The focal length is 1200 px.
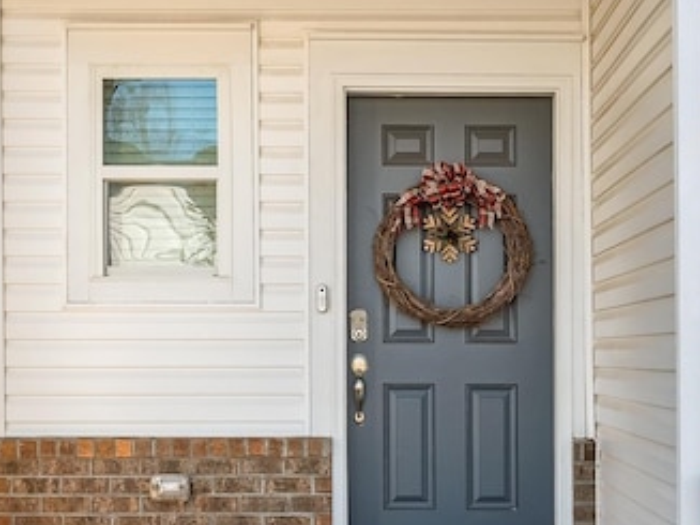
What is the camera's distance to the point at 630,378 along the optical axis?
13.7 feet

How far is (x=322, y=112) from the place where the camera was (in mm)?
4910

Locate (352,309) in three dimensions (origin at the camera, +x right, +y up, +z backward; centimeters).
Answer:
(1, -19, -493)

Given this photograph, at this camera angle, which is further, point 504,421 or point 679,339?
point 504,421

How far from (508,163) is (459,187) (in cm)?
25

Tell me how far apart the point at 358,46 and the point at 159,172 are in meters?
0.96

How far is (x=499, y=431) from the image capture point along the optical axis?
493 centimetres

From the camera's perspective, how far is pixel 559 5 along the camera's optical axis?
4.97 m

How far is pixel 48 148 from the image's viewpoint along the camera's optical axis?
16.0ft

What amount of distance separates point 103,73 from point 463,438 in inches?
82.6

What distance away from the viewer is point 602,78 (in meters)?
4.67

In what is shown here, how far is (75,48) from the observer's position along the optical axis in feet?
16.1

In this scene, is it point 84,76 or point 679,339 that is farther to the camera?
point 84,76

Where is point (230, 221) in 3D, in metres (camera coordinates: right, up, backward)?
(-0.49, 0.16, -4.88)

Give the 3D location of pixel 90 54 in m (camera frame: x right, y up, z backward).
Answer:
(-1.06, 0.85, -4.91)

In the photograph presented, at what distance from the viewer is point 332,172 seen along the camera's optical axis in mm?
4896

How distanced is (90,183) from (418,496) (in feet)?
6.10

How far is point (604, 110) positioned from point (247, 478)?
201 centimetres

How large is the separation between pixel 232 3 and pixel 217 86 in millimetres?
342

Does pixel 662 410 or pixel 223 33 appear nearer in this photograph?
pixel 662 410

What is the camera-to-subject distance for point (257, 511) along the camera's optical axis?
4.78 meters
